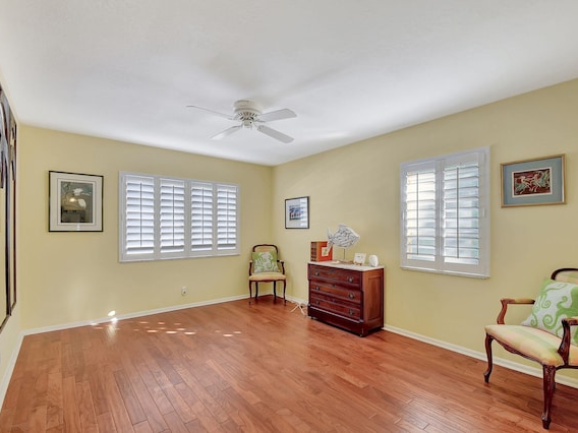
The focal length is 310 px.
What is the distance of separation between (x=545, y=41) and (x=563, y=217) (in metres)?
1.48

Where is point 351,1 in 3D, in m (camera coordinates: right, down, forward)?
(0.35, -1.20, 1.69)

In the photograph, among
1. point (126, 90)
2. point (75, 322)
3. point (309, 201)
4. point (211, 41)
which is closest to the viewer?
point (211, 41)

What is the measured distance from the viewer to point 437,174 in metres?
3.47

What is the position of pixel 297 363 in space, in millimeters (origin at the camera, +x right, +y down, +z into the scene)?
(91, 1465, 3041)

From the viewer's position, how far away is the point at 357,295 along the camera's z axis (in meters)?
3.83

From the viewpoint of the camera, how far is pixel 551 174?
2.67 metres

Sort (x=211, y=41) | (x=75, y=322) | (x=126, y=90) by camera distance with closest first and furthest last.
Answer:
(x=211, y=41), (x=126, y=90), (x=75, y=322)

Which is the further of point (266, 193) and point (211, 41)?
point (266, 193)

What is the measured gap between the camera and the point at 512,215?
114 inches

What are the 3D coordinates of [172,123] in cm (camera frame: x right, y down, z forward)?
(-139, -111, 369)

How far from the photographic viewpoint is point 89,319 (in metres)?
4.24

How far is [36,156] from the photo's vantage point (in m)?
3.92

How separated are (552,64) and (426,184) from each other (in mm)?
1538

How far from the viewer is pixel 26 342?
362cm

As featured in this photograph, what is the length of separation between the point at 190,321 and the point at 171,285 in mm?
861

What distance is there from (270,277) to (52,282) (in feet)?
9.92

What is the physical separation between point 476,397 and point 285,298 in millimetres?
3580

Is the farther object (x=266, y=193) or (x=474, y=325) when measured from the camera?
(x=266, y=193)

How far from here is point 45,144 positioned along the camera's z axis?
157 inches

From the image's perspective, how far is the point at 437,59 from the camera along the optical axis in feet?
7.40

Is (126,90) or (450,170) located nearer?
(126,90)

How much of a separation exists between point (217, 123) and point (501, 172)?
3.09 m
